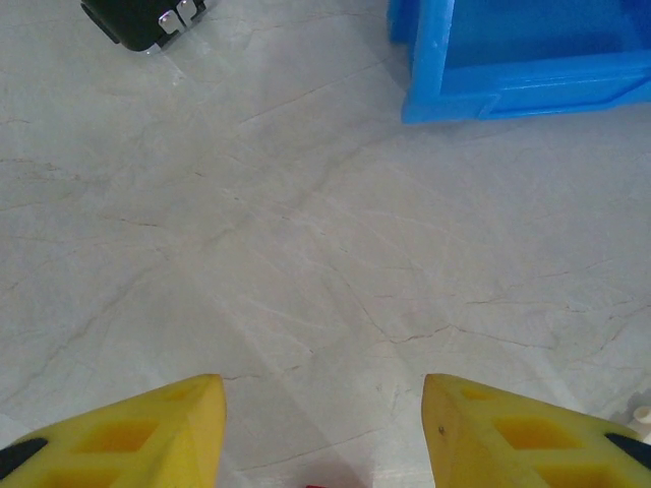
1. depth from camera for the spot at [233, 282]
about 23.8 cm
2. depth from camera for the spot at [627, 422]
about 22.4 cm
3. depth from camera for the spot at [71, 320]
about 24.0 cm
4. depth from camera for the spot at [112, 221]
about 24.3 cm
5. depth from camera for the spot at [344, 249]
about 23.7 cm
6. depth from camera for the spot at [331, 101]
about 24.3 cm
